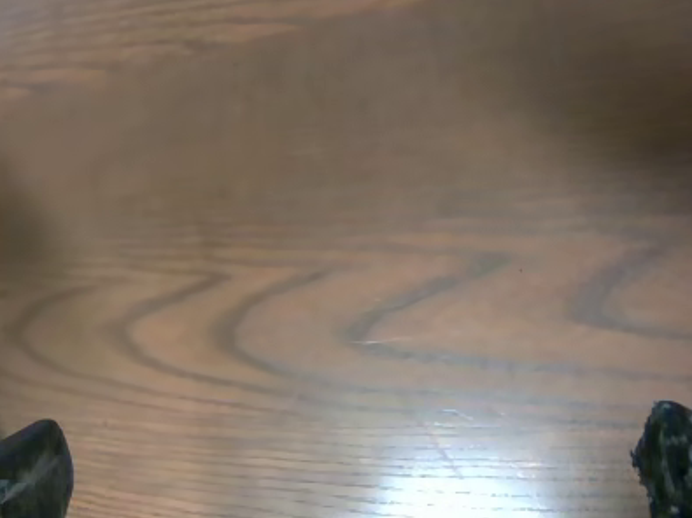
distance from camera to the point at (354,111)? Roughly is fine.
15 inches
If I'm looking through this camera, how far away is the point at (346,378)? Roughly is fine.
14 inches
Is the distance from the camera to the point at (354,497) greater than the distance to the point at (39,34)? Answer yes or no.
No
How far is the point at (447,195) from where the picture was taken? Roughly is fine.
14 inches
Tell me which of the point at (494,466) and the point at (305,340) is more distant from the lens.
The point at (305,340)
